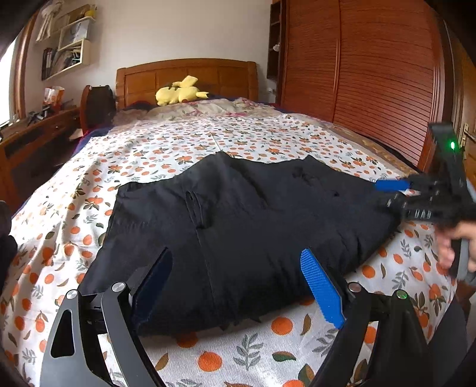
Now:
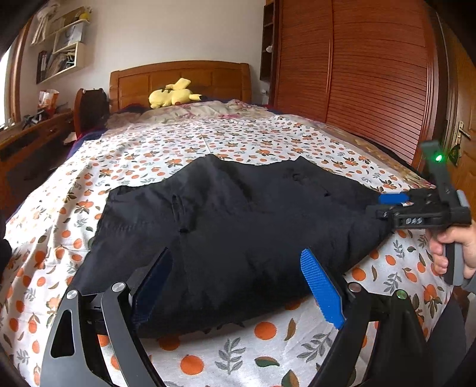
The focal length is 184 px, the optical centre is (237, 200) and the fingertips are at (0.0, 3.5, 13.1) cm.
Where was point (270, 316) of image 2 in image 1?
[286, 312]
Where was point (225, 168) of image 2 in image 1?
[236, 166]
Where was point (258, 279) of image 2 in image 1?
[275, 276]
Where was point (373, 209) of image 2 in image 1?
[381, 209]
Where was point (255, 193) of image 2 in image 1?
[265, 191]
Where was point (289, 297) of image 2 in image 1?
[304, 293]
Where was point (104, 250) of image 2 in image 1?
[118, 246]
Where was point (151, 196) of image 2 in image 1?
[163, 193]
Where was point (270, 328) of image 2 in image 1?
[286, 323]
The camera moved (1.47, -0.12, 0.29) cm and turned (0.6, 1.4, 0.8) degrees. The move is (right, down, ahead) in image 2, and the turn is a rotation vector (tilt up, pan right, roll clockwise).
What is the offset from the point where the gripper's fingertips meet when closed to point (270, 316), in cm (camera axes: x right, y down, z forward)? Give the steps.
In image 1: (286, 312)
Lens distortion: too large to triangulate
Estimated depth ~ 15.4 cm
Right of the camera ~ 3.3 cm
Down from the camera ~ 11.6 cm
From the fingertips = (right, down, depth) - fingertips = (3.3, 11.6, 15.4) - (0.0, 3.5, 13.1) = (3.3, 8.1, 2.3) cm
Would the fingertips close on that exact spot? no
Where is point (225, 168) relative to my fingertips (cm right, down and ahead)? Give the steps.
In image 1: (236, 166)
Lens distortion: small
Corrected for the turn = (236, 166) rotated by (-0.6, -1.4, -0.8) degrees = (231, 168)
Disparity in x = 231 - 225 = 6 px, too small to triangulate
Estimated depth ~ 34.9 cm
Right of the camera ~ -2.2 cm
Down from the camera ~ -6.2 cm
From the fingertips = (right, down, depth) - fingertips = (-2.2, -6.2, 34.9) - (0.0, 3.5, 13.1) = (-2.2, -9.7, 21.8) cm
Would the fingertips close on that exact spot? no
